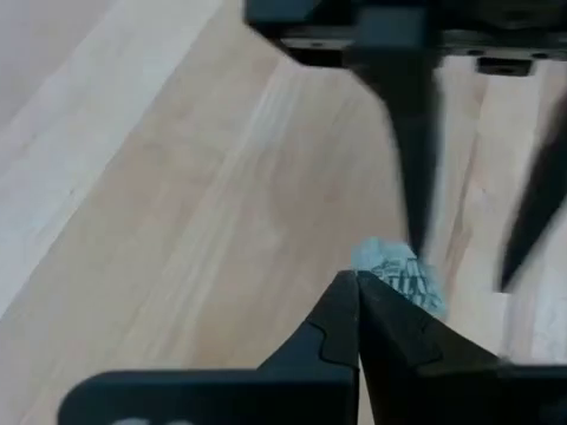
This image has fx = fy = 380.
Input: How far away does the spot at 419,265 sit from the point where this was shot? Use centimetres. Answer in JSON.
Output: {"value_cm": 11.5}
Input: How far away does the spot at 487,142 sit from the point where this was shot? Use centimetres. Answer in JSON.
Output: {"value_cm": 25.2}
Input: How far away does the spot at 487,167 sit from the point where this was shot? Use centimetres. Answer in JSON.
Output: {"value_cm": 24.5}
